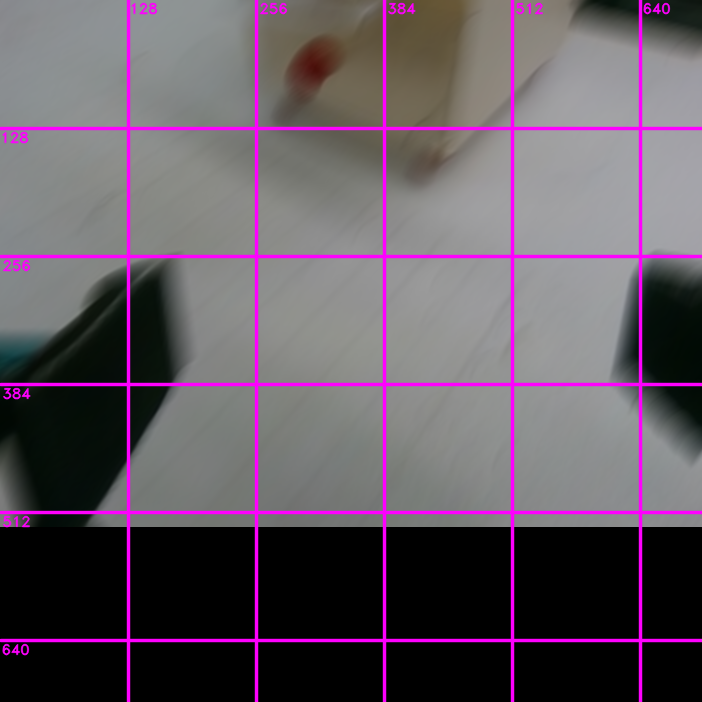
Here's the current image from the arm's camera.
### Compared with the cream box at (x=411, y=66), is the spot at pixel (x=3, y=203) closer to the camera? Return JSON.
{"estimate": false}

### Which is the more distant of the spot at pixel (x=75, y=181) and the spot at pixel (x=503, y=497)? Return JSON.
{"estimate": "spot at pixel (x=75, y=181)"}

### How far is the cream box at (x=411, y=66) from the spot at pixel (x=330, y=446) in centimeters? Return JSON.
{"estimate_cm": 15.0}

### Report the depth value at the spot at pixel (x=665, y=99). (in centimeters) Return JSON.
{"estimate_cm": 29.5}

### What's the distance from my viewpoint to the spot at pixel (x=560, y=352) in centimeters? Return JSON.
{"estimate_cm": 17.7}

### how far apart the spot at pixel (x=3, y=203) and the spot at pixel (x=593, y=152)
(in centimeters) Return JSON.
{"estimate_cm": 30.5}

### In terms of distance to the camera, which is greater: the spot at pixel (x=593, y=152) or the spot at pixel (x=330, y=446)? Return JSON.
{"estimate": "spot at pixel (x=593, y=152)"}

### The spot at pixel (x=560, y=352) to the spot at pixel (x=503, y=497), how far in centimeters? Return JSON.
{"estimate_cm": 5.9}

